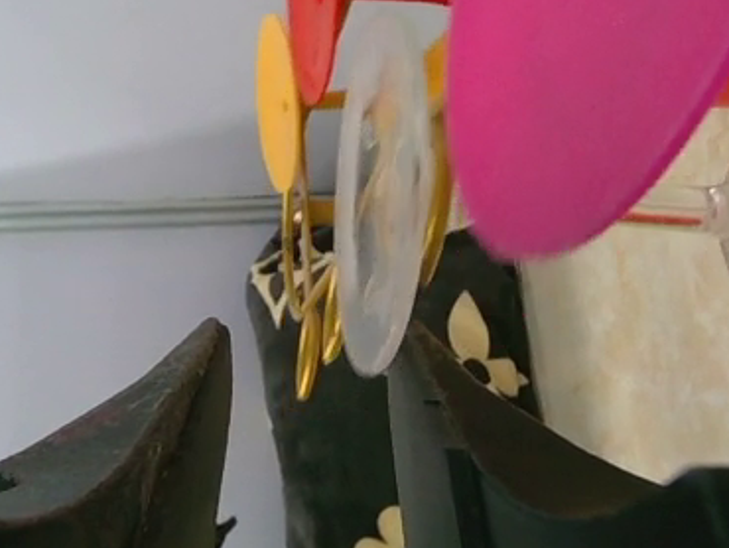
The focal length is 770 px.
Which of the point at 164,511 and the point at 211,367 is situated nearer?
the point at 164,511

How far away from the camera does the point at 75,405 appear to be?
957 mm

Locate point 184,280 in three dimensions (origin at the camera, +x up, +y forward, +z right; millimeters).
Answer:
(-9, 1026, -241)

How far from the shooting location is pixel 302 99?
291 millimetres

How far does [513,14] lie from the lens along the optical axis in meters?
0.09

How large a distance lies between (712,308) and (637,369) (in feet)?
0.37

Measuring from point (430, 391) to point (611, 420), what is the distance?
0.65 m

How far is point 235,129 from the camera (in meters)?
0.86

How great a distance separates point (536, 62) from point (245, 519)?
956 mm

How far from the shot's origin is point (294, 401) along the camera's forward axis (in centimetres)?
85.2

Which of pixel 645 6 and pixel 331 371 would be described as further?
pixel 331 371

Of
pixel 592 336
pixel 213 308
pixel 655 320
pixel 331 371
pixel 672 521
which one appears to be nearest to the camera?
pixel 672 521

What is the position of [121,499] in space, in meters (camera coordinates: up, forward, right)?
(-0.020, 0.068, -0.021)

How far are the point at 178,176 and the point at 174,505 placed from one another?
91.7 centimetres

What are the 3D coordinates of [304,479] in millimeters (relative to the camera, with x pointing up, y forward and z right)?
(-219, 839, -65)

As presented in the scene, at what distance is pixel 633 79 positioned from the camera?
6.8cm

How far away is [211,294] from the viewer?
40.57 inches

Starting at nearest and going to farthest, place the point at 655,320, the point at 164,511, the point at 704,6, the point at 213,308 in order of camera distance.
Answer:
the point at 704,6
the point at 164,511
the point at 655,320
the point at 213,308

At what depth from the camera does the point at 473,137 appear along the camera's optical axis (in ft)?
0.34

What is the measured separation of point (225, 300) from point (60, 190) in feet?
0.84

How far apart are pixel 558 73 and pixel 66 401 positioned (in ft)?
3.20

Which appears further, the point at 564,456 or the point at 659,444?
the point at 659,444

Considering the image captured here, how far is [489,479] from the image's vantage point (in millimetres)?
74
